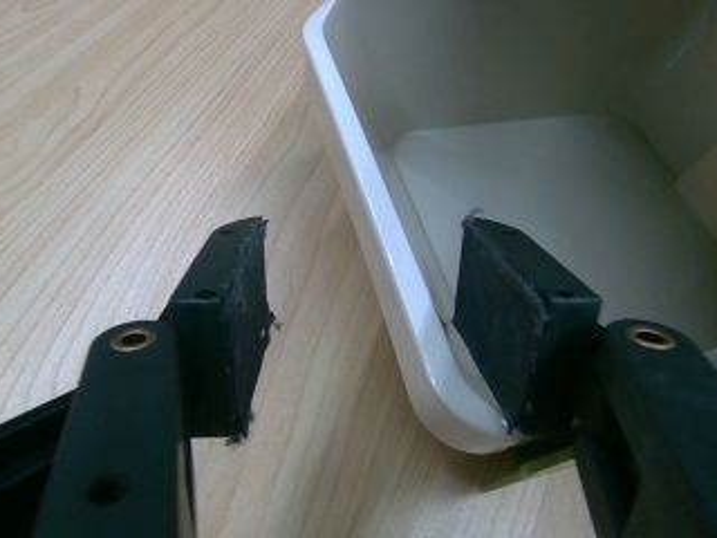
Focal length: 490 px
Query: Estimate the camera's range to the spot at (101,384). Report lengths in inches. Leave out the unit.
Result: 2.5
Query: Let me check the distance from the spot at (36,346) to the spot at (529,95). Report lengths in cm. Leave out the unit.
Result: 21.6
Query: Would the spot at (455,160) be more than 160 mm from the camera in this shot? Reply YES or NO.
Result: YES
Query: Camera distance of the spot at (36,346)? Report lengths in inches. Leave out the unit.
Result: 5.8
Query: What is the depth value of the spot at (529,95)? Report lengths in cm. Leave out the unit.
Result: 21.8
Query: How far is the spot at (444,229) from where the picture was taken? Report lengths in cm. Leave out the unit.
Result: 19.1
